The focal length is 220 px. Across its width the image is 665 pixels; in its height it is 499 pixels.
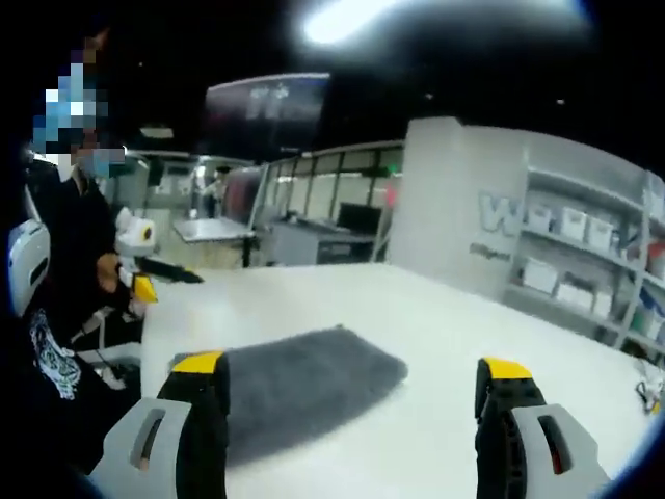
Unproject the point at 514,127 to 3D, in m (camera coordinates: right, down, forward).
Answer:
(2.137, -1.684, 1.799)

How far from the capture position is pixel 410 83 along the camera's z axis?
6.477ft

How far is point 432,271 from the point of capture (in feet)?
8.910

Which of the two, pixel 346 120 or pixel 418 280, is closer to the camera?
pixel 418 280

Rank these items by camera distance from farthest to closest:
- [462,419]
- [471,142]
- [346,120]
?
[346,120] > [471,142] > [462,419]

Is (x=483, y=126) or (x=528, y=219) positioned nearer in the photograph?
(x=528, y=219)

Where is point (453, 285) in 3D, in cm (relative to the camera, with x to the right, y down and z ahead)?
(134.3, 32.7, 253.9)

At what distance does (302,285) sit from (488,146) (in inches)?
113.83

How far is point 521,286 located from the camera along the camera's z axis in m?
1.605

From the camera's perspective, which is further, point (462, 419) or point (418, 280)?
point (418, 280)

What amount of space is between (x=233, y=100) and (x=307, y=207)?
15.632ft

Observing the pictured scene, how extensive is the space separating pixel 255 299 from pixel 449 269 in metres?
2.561

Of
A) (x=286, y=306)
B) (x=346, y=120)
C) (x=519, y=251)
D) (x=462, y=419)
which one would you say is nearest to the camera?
(x=462, y=419)

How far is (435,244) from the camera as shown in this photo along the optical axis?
268.9cm

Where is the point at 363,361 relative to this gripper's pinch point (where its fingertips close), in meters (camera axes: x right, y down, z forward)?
(0.015, 0.111, 0.204)

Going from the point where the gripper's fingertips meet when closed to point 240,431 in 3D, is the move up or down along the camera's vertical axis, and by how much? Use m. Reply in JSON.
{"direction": "down", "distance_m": 0.122}

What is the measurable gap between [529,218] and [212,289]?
237.4cm

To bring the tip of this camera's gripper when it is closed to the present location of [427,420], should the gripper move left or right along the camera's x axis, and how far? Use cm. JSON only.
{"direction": "right", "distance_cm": 10.5}

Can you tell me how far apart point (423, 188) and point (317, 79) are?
2.440m

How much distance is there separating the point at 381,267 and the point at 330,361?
0.898 m

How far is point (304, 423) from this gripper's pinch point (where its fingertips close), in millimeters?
157

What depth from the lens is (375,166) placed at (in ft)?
12.923

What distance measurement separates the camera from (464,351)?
0.434m

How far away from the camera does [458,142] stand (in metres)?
2.362

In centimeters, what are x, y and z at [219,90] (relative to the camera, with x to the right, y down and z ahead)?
(-57.1, -75.7, 64.2)

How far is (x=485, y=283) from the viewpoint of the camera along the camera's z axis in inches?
89.01

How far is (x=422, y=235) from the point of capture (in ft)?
9.144
